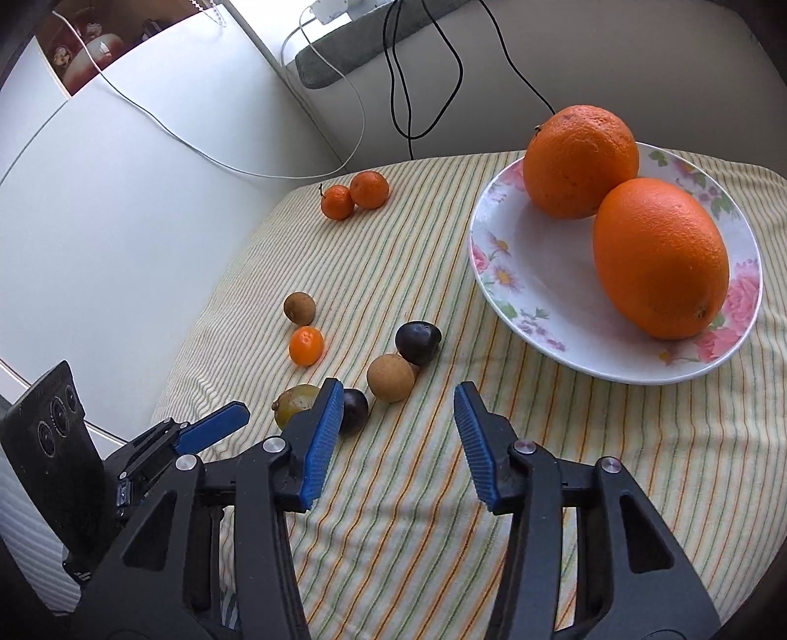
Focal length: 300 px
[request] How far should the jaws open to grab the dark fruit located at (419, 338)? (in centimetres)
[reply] 2.3 cm
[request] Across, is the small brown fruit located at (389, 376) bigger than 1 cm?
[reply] yes
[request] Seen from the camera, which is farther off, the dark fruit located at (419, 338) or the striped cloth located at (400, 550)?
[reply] the dark fruit
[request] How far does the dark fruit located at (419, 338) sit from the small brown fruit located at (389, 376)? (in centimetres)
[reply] 2.6 cm
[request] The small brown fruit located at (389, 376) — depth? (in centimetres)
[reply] 14.9 cm
